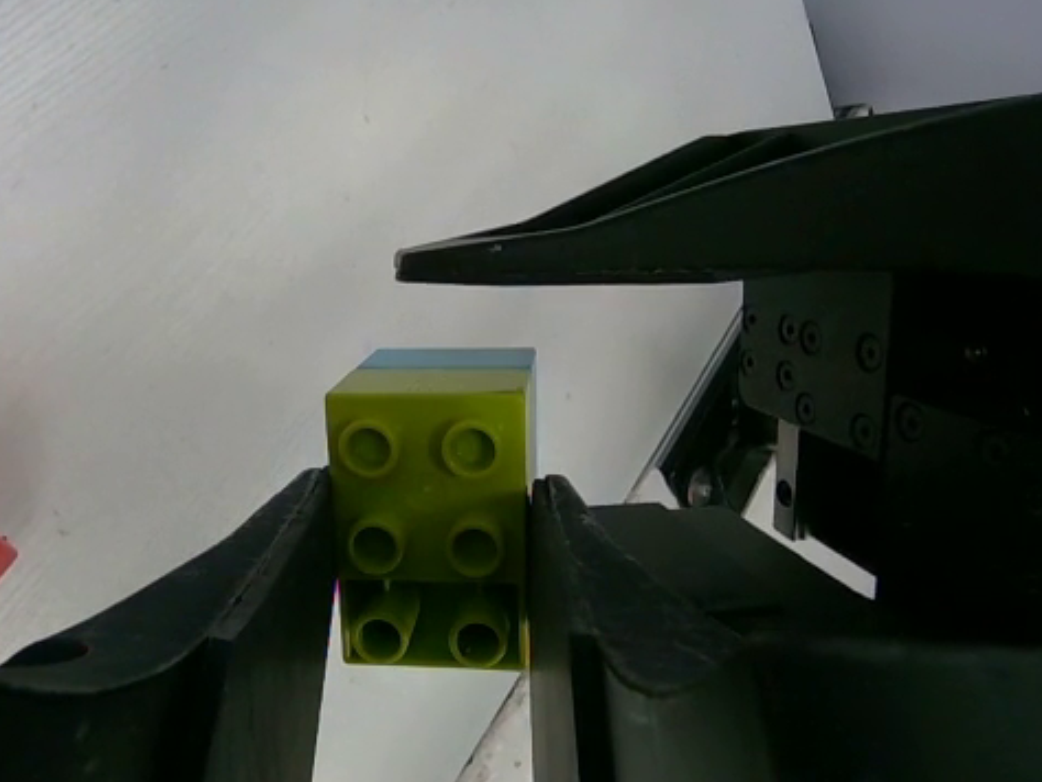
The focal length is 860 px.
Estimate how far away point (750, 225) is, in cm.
13.1
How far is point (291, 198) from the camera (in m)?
0.34
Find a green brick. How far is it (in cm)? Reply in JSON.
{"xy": [427, 442], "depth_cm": 13.1}
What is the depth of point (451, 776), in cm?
45.2
